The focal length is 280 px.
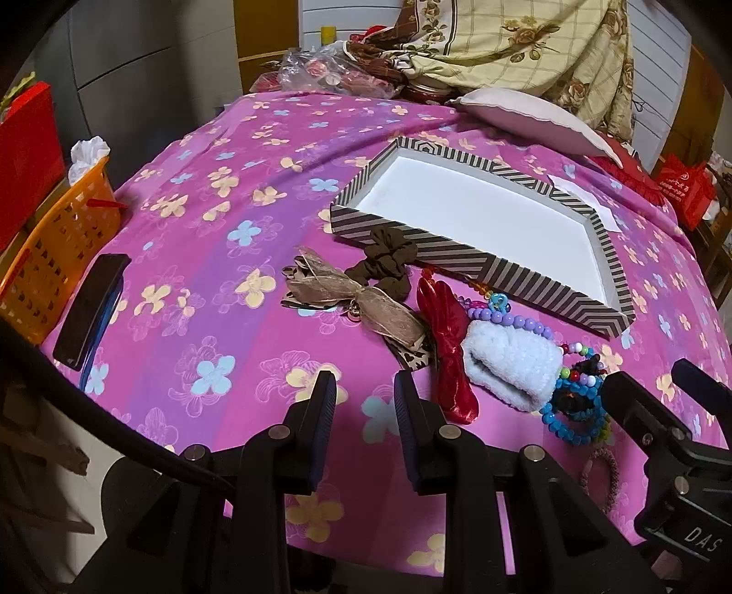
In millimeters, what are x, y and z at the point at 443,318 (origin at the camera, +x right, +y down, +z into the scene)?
(53, 8, 188)

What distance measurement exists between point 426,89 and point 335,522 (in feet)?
3.370

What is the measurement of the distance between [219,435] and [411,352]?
0.521 feet

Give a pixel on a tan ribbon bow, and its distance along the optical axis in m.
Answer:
[354, 293], 0.216 m

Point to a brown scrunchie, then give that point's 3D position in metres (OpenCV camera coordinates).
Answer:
(387, 263), at (0.017, -0.036, 0.227)

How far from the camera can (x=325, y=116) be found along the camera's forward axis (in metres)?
0.517

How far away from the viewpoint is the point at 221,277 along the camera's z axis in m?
0.251

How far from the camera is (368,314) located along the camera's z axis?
204mm

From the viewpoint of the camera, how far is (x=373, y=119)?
1.675ft

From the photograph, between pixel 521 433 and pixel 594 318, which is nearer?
pixel 521 433

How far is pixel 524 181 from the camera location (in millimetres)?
341

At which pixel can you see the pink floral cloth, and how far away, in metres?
(206,256), 0.267 metres

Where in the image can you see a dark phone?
(92, 311)

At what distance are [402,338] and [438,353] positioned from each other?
0.092 ft

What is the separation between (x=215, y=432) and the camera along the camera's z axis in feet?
0.561

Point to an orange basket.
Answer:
(55, 247)

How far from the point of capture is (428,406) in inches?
3.72

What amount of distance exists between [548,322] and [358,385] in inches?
7.54

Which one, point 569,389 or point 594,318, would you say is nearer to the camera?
point 569,389

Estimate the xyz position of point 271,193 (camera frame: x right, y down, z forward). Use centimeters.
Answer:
(-12.2, -14.5, 32.7)

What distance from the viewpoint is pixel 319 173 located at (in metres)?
0.359

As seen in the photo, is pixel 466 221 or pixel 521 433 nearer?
pixel 521 433
